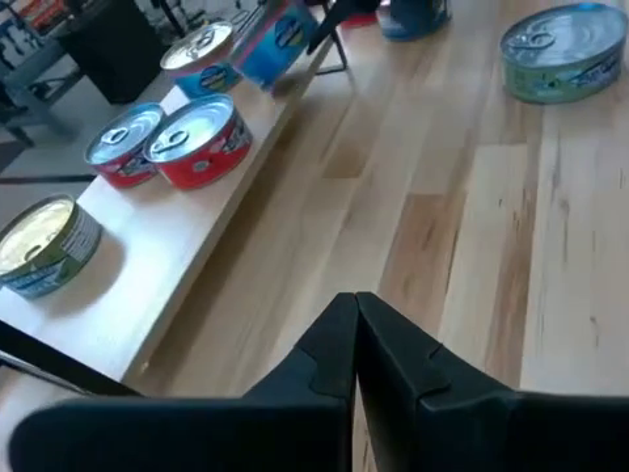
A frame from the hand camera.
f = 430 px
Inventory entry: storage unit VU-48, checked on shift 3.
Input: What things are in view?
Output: Several cans, wooden surfaces and black gripper fingers
Input: hey which is further back, the green-labelled can at (564, 50) or the table at (579, 261)
Answer in a sentence.
Output: Comparing the green-labelled can at (564, 50) with the table at (579, 261), the object at greater depth is the green-labelled can.
Input: How far from the camera would you say the gold-lidded can at (41, 245) is? [inches] Answer in a sentence.
Output: The distance from the camera to the gold-lidded can at (41, 245) is 12.5 inches.
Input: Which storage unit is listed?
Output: The storage unit listed is VU-48.
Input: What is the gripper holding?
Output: Nothing
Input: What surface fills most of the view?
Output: It is a light wooden surface made of planks in varied tones.
